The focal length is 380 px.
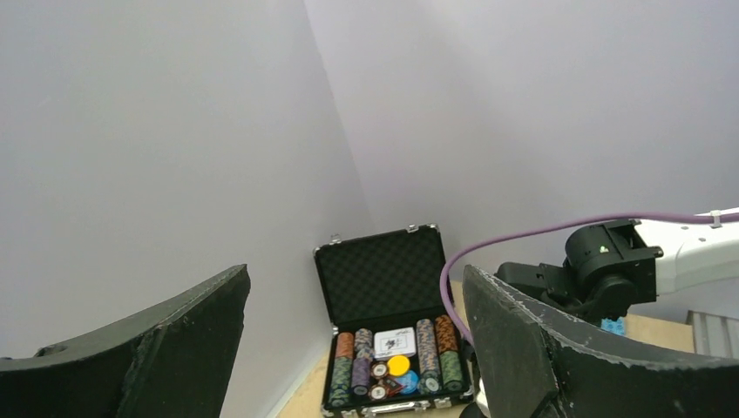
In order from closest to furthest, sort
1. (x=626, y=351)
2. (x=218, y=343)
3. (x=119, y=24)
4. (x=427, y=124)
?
(x=626, y=351) → (x=218, y=343) → (x=119, y=24) → (x=427, y=124)

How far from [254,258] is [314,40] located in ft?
1.699

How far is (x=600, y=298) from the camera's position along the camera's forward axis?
35.2 cm

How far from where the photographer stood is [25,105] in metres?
0.478

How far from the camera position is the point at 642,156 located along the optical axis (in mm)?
638

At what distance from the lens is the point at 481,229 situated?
2.970 ft

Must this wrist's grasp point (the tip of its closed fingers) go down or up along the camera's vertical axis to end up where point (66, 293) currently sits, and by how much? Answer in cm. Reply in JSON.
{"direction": "down", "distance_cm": 8.9}

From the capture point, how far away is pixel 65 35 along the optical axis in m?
0.507

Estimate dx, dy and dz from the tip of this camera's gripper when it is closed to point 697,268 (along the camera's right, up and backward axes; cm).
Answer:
(30.4, -2.8, -19.2)

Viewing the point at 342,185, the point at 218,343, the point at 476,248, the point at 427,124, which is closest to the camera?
the point at 218,343

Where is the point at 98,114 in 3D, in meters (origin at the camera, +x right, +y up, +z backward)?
(-0.404, 0.143, -0.541)

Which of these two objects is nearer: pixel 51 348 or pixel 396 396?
pixel 51 348

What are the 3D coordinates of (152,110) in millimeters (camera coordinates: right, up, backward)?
(-360, 165, -600)

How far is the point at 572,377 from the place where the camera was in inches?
2.68

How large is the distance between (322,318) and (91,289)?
1.664ft

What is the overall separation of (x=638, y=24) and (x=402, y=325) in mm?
715

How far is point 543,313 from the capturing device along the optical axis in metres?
0.094

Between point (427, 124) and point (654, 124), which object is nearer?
point (654, 124)

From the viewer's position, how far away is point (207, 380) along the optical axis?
0.358 feet

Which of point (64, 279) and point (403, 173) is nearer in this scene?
point (64, 279)

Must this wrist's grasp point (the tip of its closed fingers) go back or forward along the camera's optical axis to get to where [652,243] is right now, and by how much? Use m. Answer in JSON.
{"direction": "forward", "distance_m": 0.205}

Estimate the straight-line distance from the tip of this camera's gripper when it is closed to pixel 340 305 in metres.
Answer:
0.786

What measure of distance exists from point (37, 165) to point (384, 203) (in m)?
0.723

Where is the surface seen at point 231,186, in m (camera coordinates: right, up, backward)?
(-0.277, 0.049, -0.719)

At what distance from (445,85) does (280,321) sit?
614mm

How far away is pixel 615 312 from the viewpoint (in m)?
0.357

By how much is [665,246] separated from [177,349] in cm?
40.8
